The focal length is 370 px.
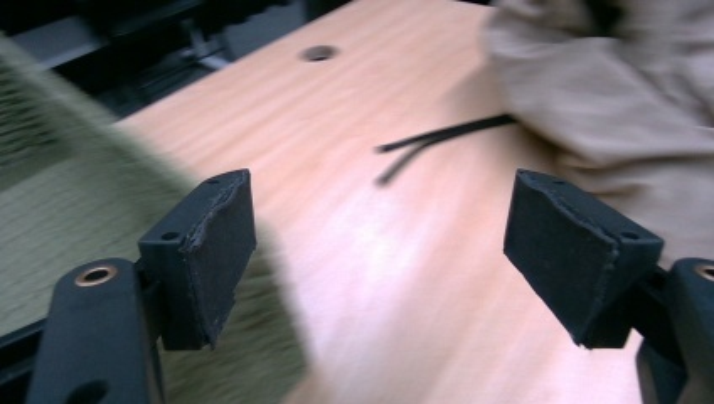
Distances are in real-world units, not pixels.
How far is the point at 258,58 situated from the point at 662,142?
1.497ft

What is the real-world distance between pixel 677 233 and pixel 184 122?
17.27 inches

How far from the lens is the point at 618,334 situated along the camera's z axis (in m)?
0.077

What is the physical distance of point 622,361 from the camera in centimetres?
20.1

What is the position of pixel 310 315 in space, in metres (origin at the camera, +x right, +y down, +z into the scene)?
(-0.030, 0.073, 0.234)

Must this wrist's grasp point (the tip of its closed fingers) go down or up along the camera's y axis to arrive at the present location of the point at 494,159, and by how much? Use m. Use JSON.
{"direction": "up", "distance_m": 0.040}

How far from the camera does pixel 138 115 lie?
1.385 feet

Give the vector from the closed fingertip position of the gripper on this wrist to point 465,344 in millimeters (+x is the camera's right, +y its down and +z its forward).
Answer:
(54, 81, 102)

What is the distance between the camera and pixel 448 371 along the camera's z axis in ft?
0.672

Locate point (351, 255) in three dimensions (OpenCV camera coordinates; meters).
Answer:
(-0.004, 0.038, 0.264)

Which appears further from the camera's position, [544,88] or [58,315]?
[544,88]

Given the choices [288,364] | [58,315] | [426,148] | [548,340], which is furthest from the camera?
[426,148]

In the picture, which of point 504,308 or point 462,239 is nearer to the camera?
point 504,308

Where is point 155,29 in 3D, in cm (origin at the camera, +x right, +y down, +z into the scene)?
(-79.7, -68.5, 143.5)

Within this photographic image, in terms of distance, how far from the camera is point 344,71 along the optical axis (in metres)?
0.454

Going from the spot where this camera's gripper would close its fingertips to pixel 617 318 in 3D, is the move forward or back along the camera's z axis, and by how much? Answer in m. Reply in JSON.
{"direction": "back", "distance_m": 0.036}

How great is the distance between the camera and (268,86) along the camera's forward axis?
1.453ft

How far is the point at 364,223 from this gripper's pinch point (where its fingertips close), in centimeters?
17.2

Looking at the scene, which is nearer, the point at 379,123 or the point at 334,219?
the point at 334,219

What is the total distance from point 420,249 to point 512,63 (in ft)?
0.558

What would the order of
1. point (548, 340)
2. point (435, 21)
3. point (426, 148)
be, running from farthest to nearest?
point (435, 21) → point (426, 148) → point (548, 340)

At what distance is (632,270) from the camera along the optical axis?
0.232 feet

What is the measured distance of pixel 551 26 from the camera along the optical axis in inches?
11.62

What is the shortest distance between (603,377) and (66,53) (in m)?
1.961

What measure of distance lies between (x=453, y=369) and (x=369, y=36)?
460 mm

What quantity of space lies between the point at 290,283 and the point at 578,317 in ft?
0.650

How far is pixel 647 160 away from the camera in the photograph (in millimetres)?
222
